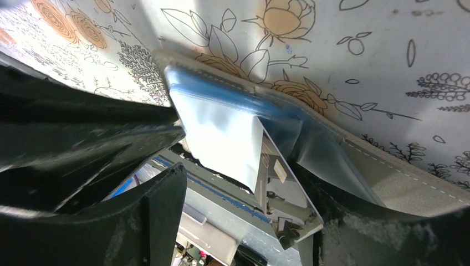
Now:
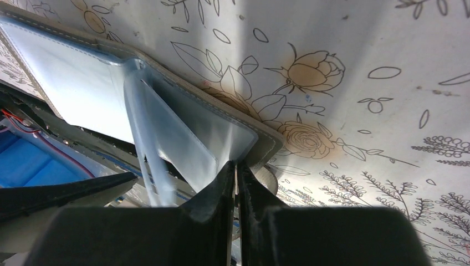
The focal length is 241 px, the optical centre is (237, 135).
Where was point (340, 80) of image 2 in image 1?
[313, 19]
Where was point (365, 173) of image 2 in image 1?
[365, 137]
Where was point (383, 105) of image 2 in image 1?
[363, 42]
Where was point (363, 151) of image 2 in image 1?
[356, 107]
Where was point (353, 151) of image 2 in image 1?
[347, 108]
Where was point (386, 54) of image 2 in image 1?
out of view
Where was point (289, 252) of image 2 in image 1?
on the gripper
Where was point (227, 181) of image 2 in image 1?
on the gripper
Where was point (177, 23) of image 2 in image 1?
out of view
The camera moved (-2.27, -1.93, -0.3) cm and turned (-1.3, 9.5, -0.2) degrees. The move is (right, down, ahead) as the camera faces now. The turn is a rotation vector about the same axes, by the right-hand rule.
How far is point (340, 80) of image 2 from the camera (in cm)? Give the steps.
In image 1: (313, 19)
Lens distortion: small
Corrected for the turn = (313, 19) rotated by (1.3, -9.5, 0.2) degrees = (272, 17)
Parallax in x = 272 - 340 = -68 px
Pixels from centre = 272 - 237 = 35 px
Depth = (focal length · move right - pixels from centre · move ahead) / parallax = (241 · (-2.27) - 35 · (-0.3)) / (-68) = (-547.07 - (-10.5)) / (-68) = -536.57 / (-68) = 7.9 cm
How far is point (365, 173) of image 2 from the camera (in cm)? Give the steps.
In image 1: (365, 137)
Lens distortion: small
Corrected for the turn = (365, 137) rotated by (1.3, -9.5, 0.2) degrees = (318, 132)
Parallax in x = 318 - 365 = -47 px
Pixels from centre = 318 - 237 = 81 px
Depth = (focal length · move right - pixels from centre · move ahead) / parallax = (241 · (-2.27) - 81 · (-0.3)) / (-47) = (-547.07 - (-24.3)) / (-47) = -522.77 / (-47) = 11.1 cm
